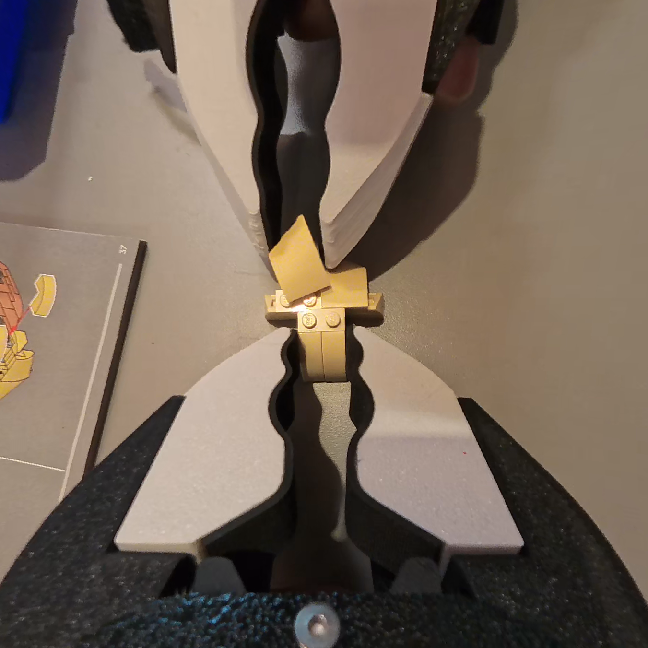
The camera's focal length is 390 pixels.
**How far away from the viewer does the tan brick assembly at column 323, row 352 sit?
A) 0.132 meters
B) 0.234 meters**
A

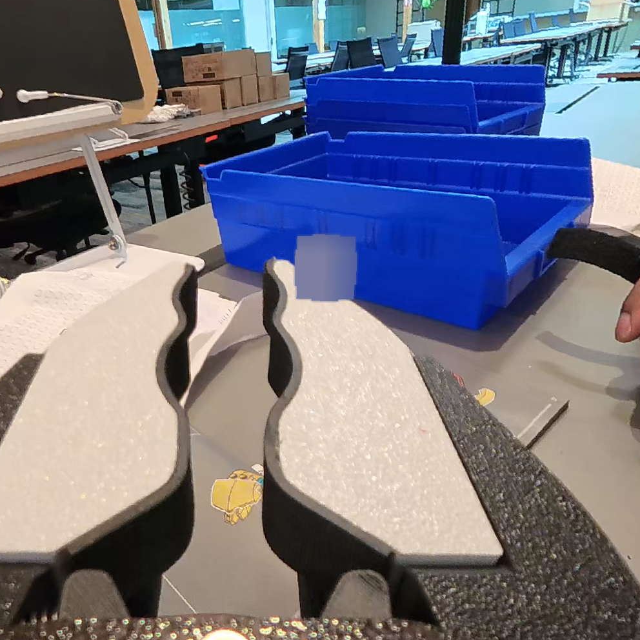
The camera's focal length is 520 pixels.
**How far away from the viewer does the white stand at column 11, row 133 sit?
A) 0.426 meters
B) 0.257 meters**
A

